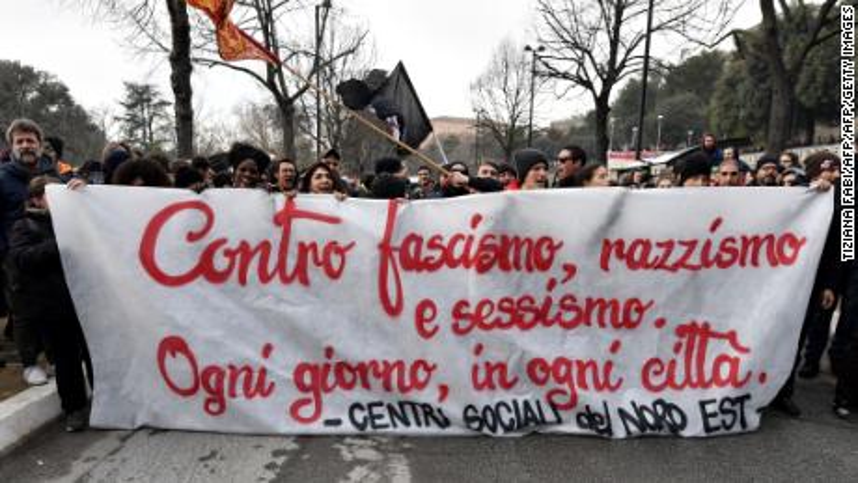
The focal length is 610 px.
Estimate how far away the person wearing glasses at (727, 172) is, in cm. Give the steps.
Opposite edges: (713, 177), (744, 177)
Physical size ≈ 23.7 cm
Size in the image = 744 - 713 = 31 px
Distance from the camera = focal length · physical size / size in the image = 610 · 23.7 / 31 = 466.4 cm
